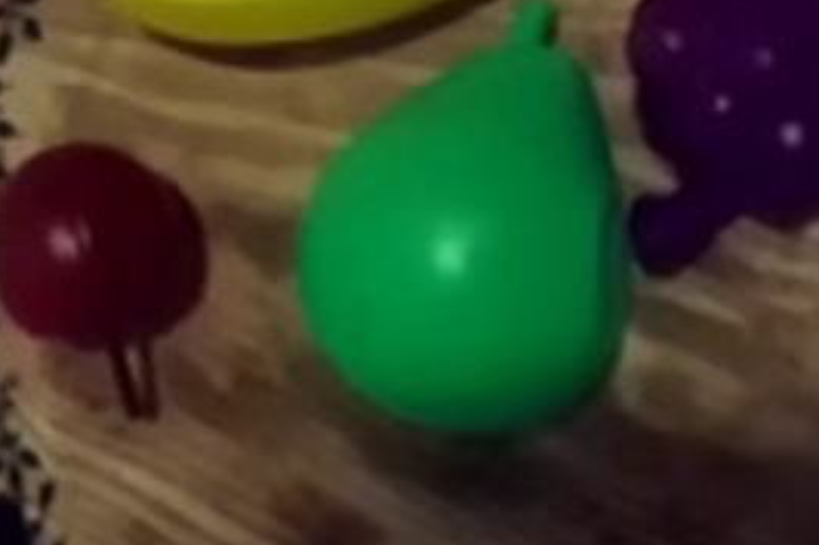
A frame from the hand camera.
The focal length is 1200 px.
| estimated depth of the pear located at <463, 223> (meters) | 0.222 |
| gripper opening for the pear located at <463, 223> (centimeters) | 6.9 |
